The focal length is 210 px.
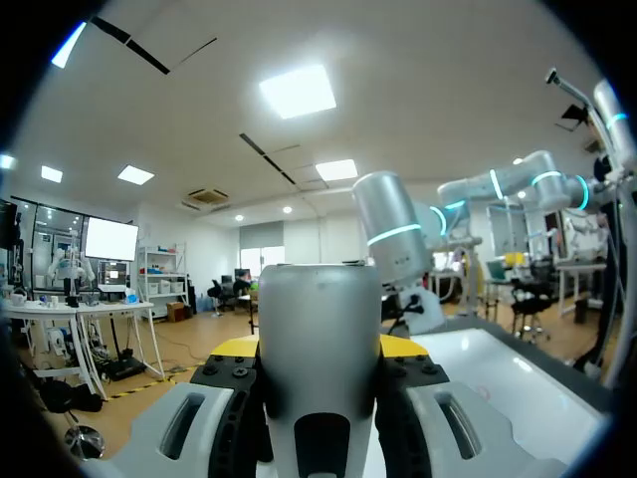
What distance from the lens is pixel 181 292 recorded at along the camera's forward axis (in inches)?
150.76

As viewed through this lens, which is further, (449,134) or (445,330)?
(449,134)

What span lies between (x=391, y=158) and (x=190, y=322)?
474.7 cm

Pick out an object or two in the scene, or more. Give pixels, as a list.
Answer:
- probe (319, 339)

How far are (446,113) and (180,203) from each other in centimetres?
515.0

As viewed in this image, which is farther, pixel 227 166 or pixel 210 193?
pixel 210 193

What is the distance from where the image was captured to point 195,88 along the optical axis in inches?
50.60

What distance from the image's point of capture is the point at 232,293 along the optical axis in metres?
4.799

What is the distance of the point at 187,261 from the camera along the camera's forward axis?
4.344m

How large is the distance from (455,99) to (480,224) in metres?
3.724

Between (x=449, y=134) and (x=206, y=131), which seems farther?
(x=449, y=134)

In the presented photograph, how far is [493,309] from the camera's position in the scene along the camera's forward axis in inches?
90.56

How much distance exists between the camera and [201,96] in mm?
1411

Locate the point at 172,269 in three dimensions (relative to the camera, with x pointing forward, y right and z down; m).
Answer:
(3.927, -3.463, 0.524)

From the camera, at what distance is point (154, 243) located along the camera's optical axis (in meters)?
3.571

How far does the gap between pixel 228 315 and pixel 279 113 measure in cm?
428.0

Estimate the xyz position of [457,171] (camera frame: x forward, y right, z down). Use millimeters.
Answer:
(3217, 2517, -1409)

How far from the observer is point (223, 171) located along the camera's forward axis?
117.45 inches
